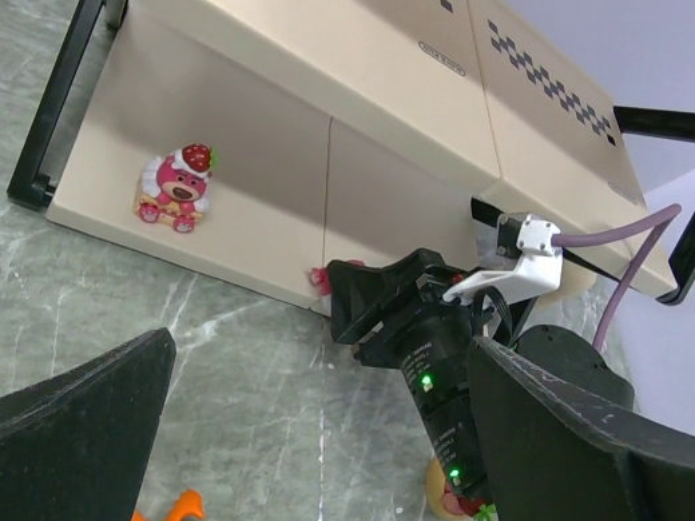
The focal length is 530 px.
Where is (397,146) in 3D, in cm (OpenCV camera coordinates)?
(2.9, -6.7, 31.1)

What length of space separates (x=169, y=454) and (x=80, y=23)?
30.7 cm

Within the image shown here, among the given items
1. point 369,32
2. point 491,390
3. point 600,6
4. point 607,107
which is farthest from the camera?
point 600,6

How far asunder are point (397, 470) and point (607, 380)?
0.266 meters

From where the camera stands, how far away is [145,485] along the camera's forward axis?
0.346 metres

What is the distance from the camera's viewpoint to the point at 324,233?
51.4 cm

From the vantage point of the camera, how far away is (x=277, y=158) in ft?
1.707

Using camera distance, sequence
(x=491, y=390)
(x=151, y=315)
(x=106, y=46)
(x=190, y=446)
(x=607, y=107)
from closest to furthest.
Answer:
(x=491, y=390) < (x=190, y=446) < (x=151, y=315) < (x=106, y=46) < (x=607, y=107)

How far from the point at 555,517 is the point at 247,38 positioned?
0.795 feet

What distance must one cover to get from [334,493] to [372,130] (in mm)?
299

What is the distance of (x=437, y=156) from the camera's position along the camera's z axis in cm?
32.0

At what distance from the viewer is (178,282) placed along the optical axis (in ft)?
1.400

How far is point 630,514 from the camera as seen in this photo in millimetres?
65

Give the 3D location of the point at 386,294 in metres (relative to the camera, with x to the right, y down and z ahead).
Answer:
(0.026, 0.023, 0.353)

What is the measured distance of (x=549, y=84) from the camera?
1.588 feet

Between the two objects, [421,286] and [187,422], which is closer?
[421,286]

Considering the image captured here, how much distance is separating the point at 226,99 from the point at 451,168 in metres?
0.277

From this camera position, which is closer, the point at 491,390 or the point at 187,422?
the point at 491,390

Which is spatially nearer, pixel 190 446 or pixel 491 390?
pixel 491 390

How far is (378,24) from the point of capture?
329mm

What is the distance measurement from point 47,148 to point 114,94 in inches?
2.85

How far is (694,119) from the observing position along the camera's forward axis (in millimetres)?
488

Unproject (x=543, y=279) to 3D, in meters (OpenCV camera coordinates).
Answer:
(0.121, 0.012, 0.325)
